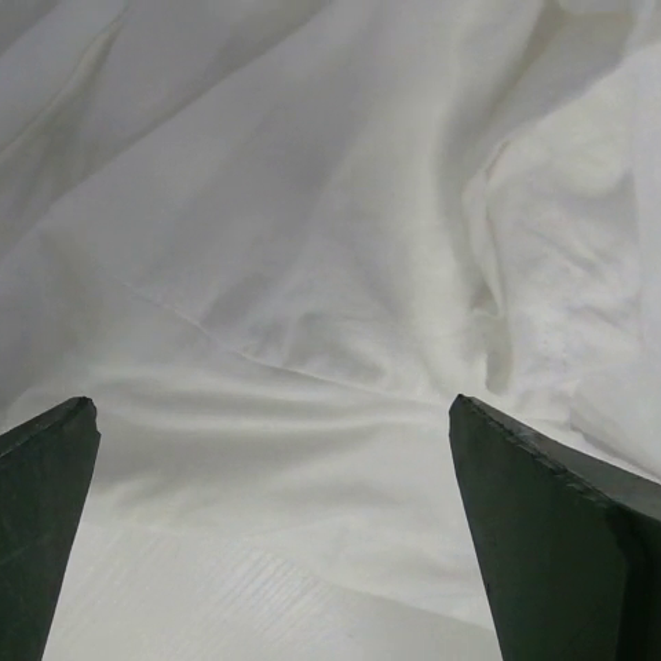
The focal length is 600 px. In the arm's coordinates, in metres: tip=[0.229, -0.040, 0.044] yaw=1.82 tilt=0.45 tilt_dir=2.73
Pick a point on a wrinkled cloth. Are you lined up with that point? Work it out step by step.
Wrinkled cloth: at (269, 248)
Spot straight below the gripper: (243, 355)
Gap right in the picture ≈ 0.008 m
Gap up in the picture ≈ 0.032 m
Picture right, in the arm's axes = (cos(yaw), sin(yaw)) = (cos(1.82), sin(1.82)) = (-0.247, 0.969)
Picture up, in the arm's axes = (-sin(yaw), cos(yaw)) = (-0.969, -0.247)
Move = gap right · picture right + gap up · picture up = 0.008 · (-0.247, 0.969) + 0.032 · (-0.969, -0.247) = (-0.033, 0.000) m
Target = tip + move = (0.229, -0.040) + (-0.033, 0.000) = (0.196, -0.040) m
Length of the move = √((-0.033)² + 0.000²) = 0.033 m
Lined up (within 0.02 m)? 0.033 ≥ 0.02, so no
